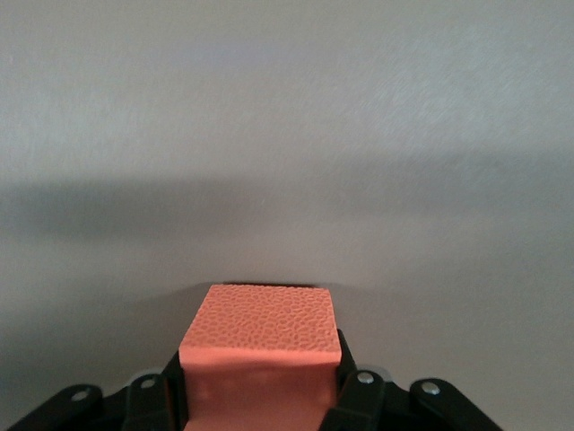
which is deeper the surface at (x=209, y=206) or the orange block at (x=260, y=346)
The surface at (x=209, y=206).
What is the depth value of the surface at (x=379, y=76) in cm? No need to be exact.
Around 17cm.
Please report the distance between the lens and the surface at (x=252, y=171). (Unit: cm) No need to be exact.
Around 17cm.
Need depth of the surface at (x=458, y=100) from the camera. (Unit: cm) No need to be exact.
Around 17cm.
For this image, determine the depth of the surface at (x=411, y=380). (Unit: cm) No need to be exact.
Around 20cm.
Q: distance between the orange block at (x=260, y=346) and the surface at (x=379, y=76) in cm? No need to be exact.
Around 14cm.
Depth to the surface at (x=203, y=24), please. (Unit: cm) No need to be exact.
Around 16cm.
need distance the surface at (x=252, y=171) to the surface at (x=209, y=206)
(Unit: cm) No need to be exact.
Around 3cm.
